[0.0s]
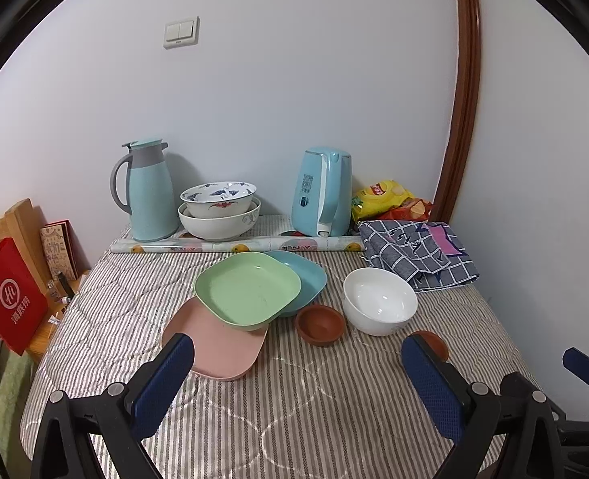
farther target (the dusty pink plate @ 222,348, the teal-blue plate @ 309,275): The teal-blue plate.
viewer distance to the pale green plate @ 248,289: 0.379 m.
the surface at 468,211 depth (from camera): 0.631 m.
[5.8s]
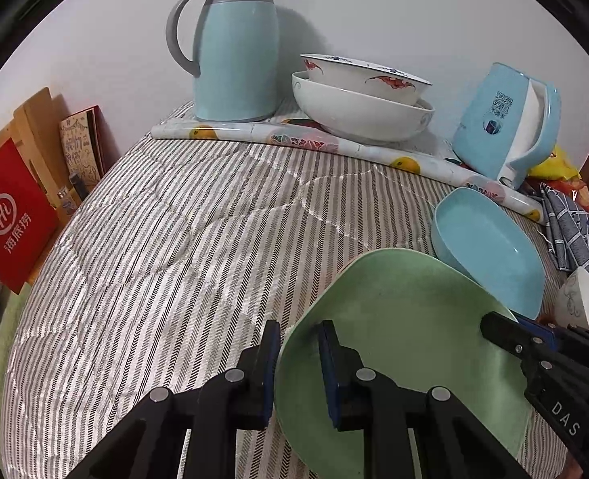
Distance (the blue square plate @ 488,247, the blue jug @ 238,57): 0.364 m.
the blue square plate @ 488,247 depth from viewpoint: 0.204 m.
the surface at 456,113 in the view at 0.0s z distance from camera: 0.578 m.
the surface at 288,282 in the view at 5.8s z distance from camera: 0.167 m.
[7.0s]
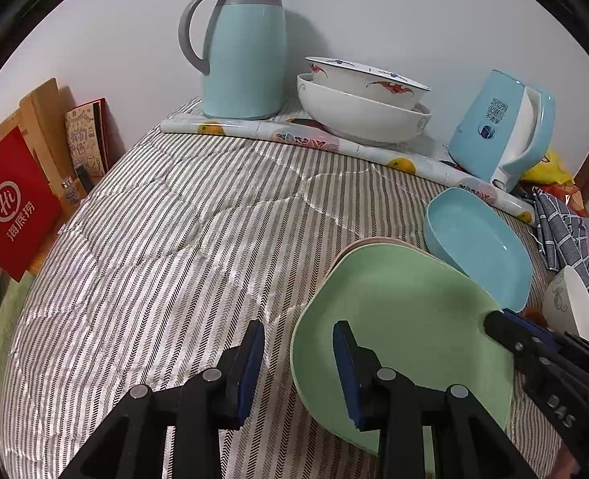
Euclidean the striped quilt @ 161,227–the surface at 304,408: 0.183 m.
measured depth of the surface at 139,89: 0.407 m.
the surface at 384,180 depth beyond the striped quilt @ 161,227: 0.076 m.
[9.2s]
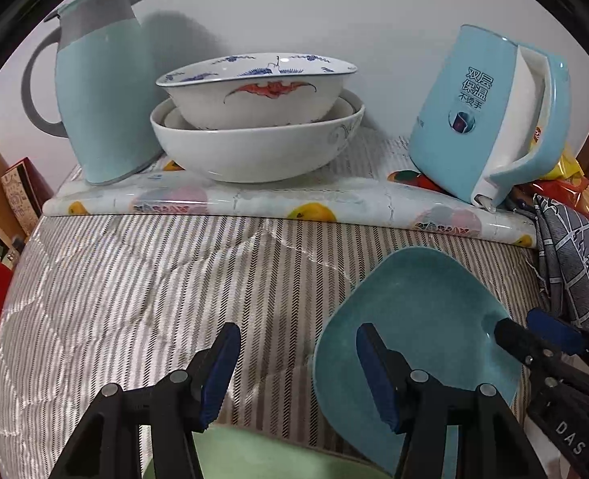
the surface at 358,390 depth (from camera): 0.120 m.
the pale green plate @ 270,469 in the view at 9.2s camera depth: 0.075 m.
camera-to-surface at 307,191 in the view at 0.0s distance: 0.550 m.
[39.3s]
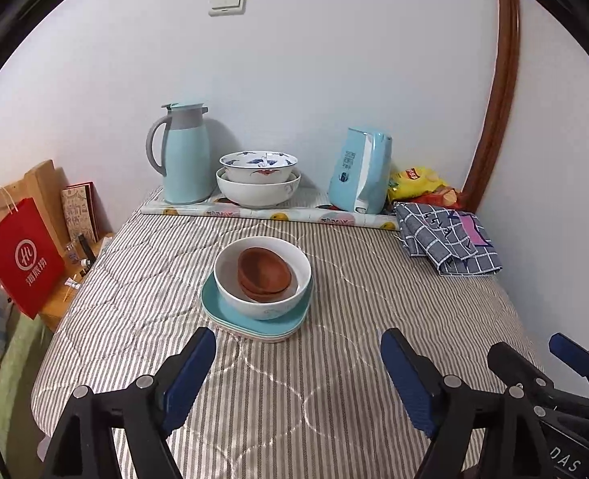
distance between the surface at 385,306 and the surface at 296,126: 0.489 m.
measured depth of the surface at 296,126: 0.605 m.
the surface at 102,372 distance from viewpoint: 0.215 m.
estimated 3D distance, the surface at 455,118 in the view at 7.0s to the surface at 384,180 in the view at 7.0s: 0.292 m.
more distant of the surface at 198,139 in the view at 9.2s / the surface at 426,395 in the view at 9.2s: The surface at 198,139 in the view at 9.2s.
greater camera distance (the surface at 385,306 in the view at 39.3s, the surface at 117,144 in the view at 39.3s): The surface at 117,144 in the view at 39.3s.
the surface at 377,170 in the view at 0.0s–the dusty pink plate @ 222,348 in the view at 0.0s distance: 0.617 m.
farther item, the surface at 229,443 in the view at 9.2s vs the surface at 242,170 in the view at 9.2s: The surface at 242,170 in the view at 9.2s.
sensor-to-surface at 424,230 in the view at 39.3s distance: 0.458 m.
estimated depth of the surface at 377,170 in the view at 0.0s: 0.681 m.
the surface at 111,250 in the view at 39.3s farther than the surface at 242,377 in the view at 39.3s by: 0.151 m.
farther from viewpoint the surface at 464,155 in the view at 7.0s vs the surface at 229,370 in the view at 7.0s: The surface at 464,155 in the view at 7.0s.
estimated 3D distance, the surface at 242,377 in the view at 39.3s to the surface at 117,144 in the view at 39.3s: 0.732 m.
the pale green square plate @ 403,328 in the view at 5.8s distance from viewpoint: 0.134 m.
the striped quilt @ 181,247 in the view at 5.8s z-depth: 0.181 m.
